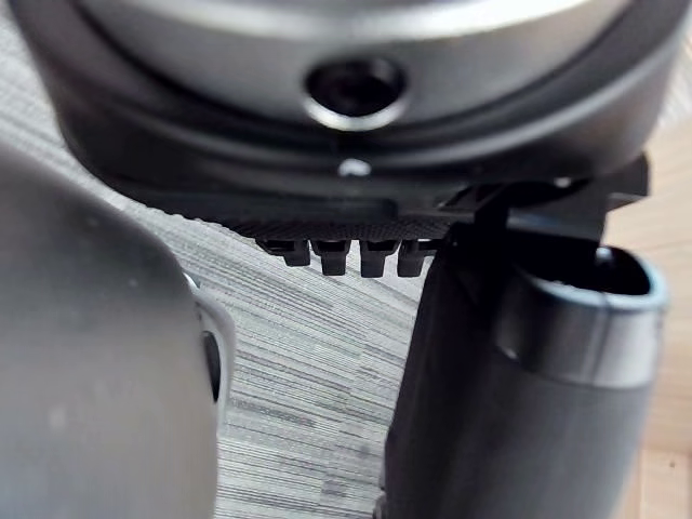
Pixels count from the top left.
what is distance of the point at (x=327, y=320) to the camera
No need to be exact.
~56 cm
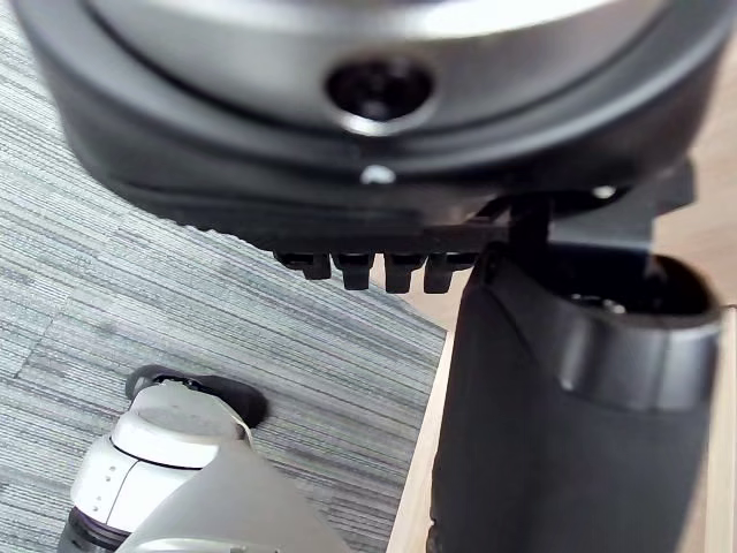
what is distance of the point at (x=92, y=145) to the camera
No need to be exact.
~5 cm
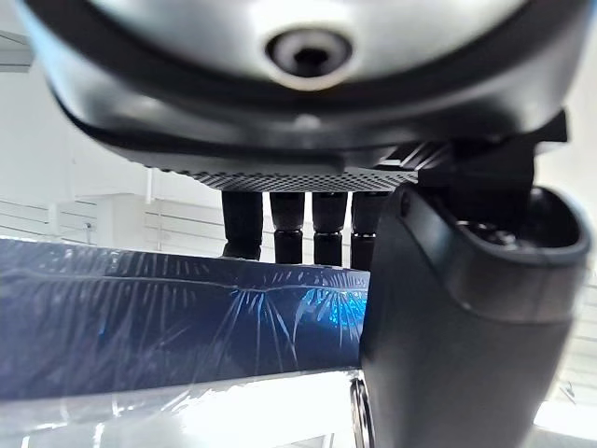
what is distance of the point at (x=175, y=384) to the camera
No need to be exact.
~7 cm
